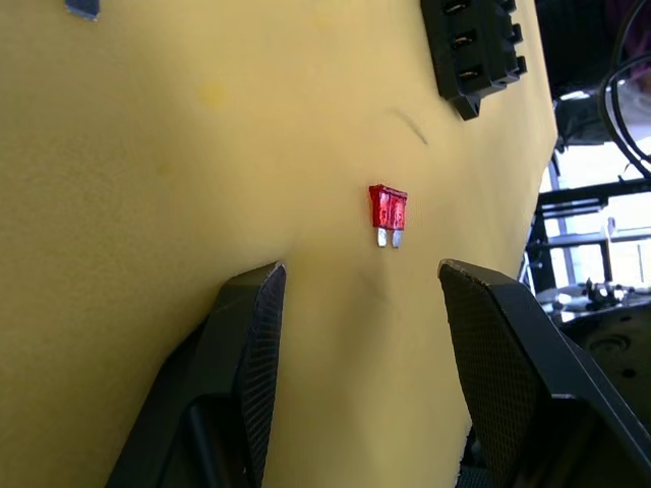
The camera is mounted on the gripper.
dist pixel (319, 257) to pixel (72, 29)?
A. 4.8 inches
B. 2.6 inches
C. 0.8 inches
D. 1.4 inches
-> B
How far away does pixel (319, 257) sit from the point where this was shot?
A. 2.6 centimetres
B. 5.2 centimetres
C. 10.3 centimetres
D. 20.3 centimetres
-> C
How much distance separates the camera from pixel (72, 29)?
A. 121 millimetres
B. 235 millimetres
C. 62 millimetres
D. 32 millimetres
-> C
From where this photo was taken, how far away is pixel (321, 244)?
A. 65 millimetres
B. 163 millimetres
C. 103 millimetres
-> C
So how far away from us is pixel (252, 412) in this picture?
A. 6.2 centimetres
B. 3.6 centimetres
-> A
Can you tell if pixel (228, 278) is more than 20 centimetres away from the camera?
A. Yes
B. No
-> B
